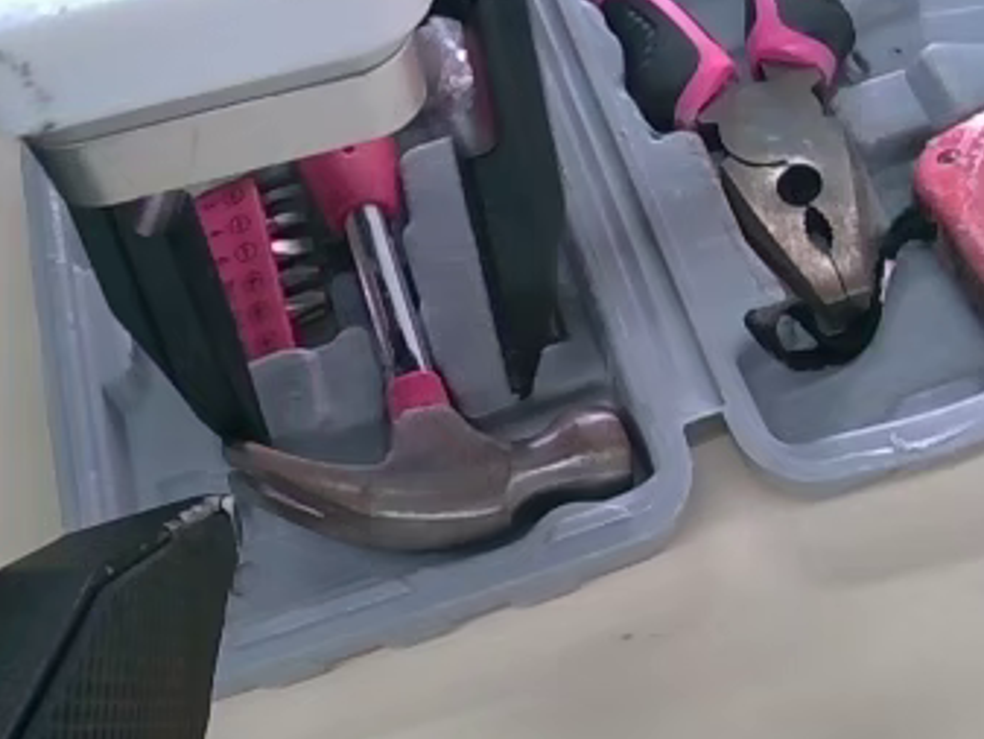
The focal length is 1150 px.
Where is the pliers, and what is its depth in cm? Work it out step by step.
Pixel: (792, 176)
Opposite edges: (650, 121), (854, 42)
Apparent span = sqrt((854 - 650)^2 + (121 - 42)^2) = 219 px
Real span ≈ 4.6 cm
Distance = focal length * real span / apparent span = 1150 * 4.6 / 219 = 24.2 cm
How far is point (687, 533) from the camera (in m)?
0.217
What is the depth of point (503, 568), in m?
0.203
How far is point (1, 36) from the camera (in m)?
0.096
